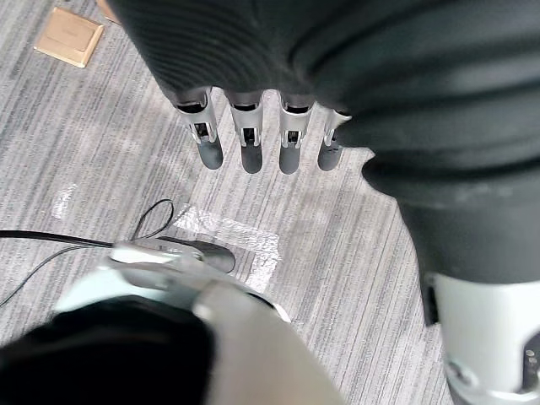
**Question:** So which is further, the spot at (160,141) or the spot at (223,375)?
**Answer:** spot at (160,141)

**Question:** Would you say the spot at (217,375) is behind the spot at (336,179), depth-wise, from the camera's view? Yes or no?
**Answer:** no

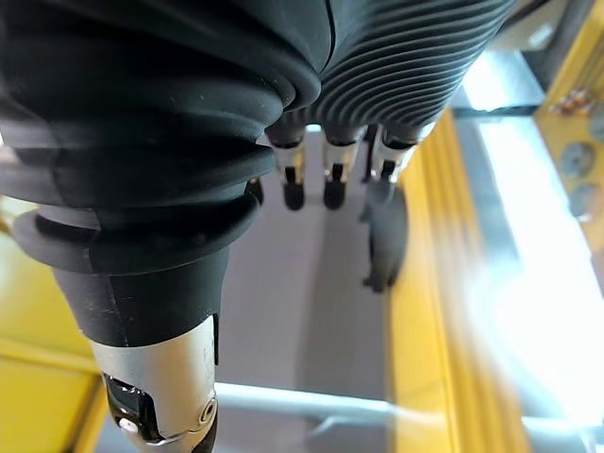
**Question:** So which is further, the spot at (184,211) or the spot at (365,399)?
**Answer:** spot at (365,399)

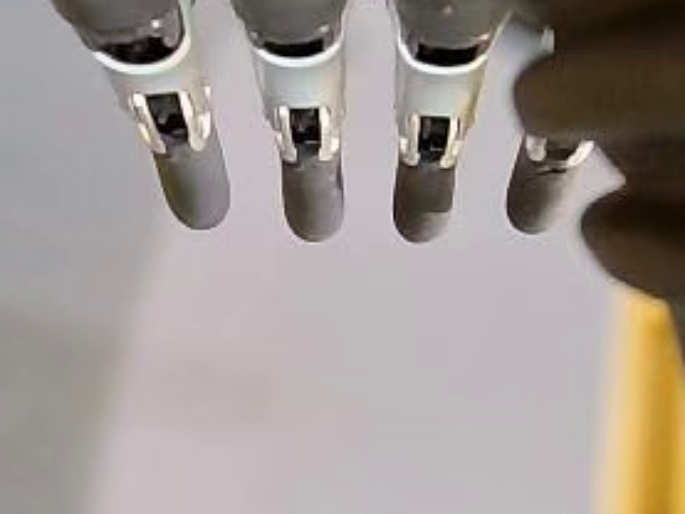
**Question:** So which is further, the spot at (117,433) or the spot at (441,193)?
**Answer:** spot at (117,433)

